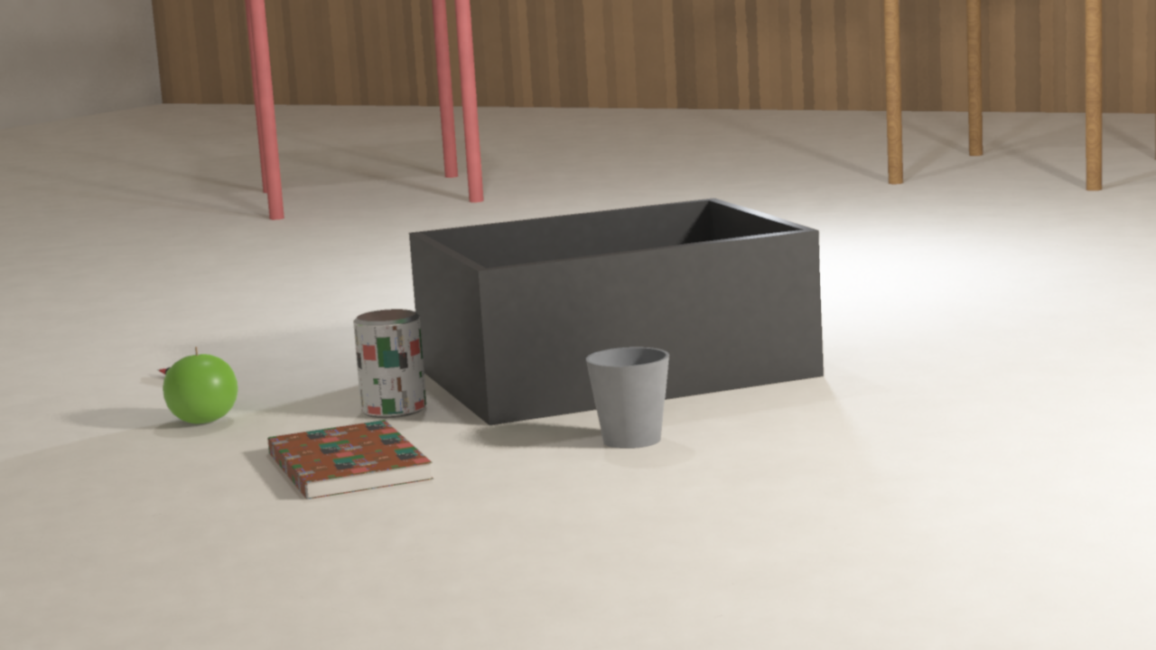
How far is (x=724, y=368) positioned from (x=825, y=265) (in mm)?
734

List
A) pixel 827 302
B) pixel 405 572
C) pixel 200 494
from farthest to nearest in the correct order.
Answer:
pixel 827 302, pixel 200 494, pixel 405 572

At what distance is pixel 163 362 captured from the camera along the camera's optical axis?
2.481 m

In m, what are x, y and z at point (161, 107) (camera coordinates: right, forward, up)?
(-1.309, 6.049, 0.682)

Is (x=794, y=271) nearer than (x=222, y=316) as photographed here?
Yes

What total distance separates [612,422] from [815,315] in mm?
346

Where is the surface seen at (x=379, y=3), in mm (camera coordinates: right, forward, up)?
(-577, 5604, 937)

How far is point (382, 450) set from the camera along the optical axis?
6.374ft

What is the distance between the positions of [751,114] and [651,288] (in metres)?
2.836

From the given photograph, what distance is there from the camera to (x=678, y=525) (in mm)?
1710

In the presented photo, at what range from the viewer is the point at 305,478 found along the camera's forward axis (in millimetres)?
1861

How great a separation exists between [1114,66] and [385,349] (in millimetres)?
2798

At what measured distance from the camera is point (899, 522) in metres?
1.683

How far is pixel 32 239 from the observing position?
11.674ft

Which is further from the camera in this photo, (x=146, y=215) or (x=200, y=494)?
(x=146, y=215)

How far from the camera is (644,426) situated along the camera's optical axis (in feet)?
6.413

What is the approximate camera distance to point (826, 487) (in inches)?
70.68
